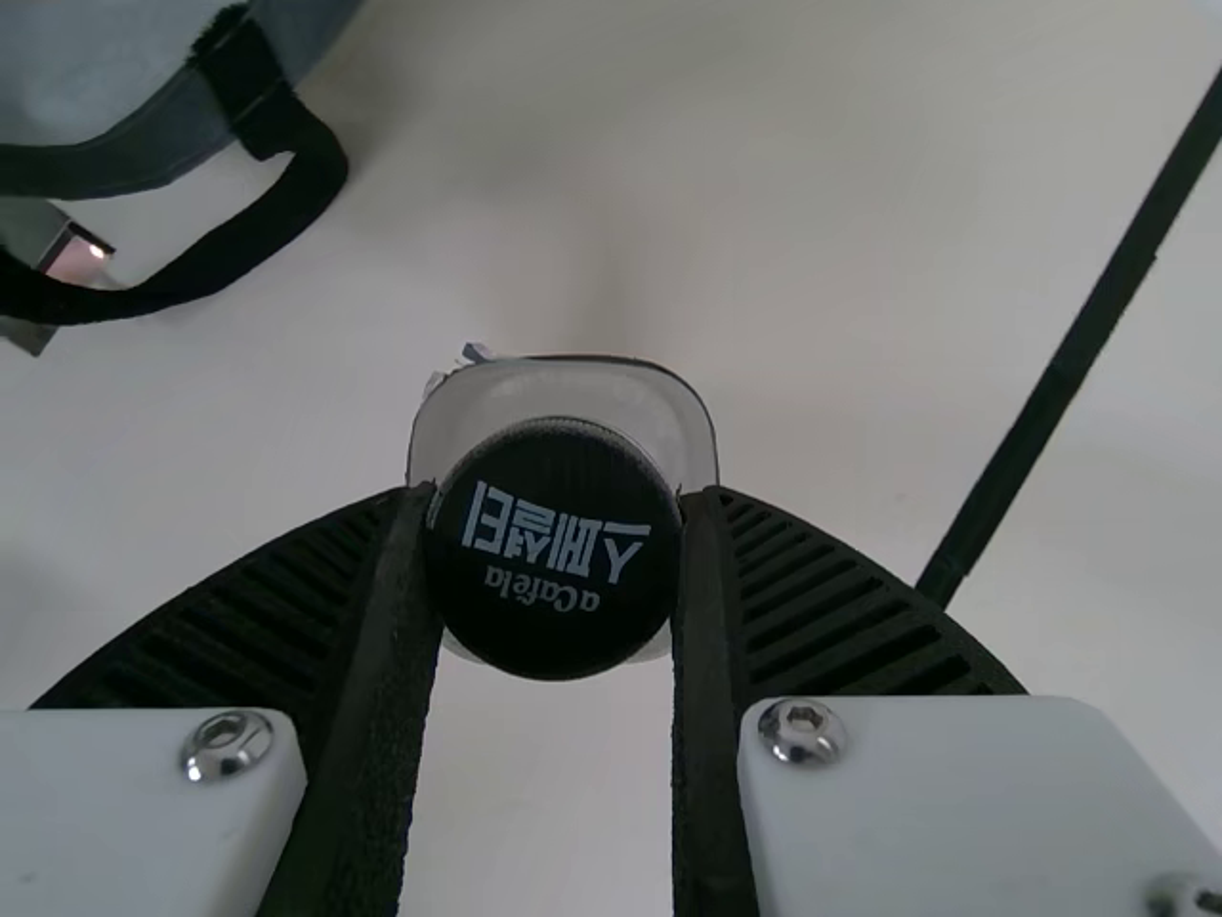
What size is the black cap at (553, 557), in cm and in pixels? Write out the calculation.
Physical size ≈ 3.8 cm
Edge pixels: (553, 419), (553, 679)
Size in the image = 679 − 419 = 260 px
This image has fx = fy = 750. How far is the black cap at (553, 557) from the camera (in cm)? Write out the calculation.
Depth = focal length × physical size ÷ size in the image = 750 × 3.8 ÷ 260 = 11.0 cm
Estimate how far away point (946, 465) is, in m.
0.343
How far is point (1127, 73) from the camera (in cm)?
35.9
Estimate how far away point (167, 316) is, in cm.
32.9
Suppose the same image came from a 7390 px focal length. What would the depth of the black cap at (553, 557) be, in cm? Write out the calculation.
Depth = focal length × physical size ÷ size in the image = 7390 × 3.8 ÷ 260 = 108.0 cm
